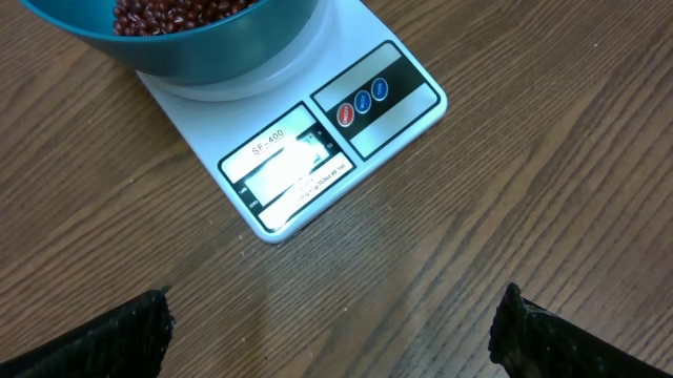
Query: Which one's further back, point (133, 181) or point (161, 312)?
Result: point (133, 181)
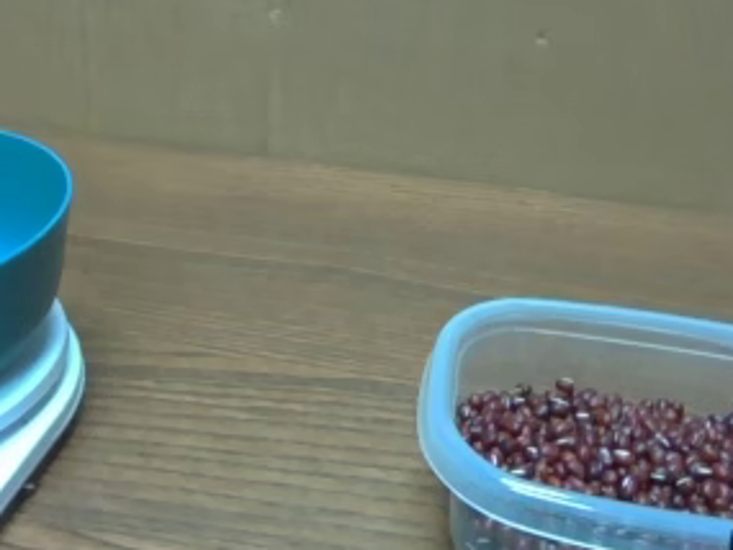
Query: Which one's further back, point (682, 191) or point (266, 438)?
Result: point (682, 191)
